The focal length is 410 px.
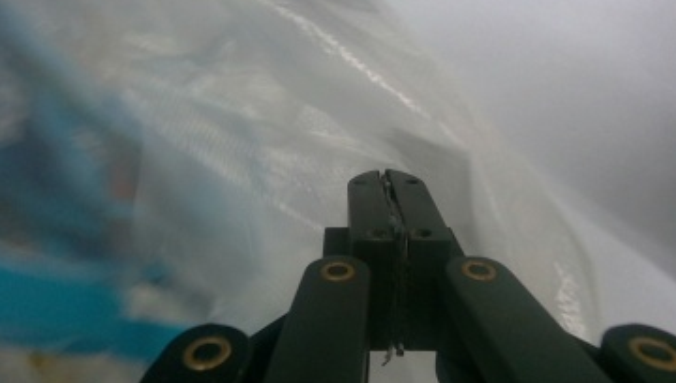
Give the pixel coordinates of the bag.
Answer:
(261,98)

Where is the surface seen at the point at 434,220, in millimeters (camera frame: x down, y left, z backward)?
(6, -20, -85)

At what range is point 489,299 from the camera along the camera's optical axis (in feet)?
0.21

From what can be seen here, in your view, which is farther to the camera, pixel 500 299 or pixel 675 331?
pixel 675 331

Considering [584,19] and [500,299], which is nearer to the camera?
[500,299]

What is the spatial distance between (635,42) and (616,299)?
10.6 cm

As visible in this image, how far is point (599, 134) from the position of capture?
145 millimetres

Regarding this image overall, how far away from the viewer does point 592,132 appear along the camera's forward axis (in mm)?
146

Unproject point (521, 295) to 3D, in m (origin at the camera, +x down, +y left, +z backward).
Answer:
(0.017, -0.030, -0.065)

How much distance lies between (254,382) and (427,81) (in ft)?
0.48

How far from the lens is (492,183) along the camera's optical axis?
5.54 inches

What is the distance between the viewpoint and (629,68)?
15.4 cm

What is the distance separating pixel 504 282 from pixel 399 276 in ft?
0.07

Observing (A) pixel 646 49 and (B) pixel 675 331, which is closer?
(B) pixel 675 331

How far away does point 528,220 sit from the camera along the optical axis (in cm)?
13.7

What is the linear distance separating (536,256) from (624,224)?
3.0 centimetres

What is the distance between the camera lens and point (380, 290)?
0.269 ft

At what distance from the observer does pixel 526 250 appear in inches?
5.24
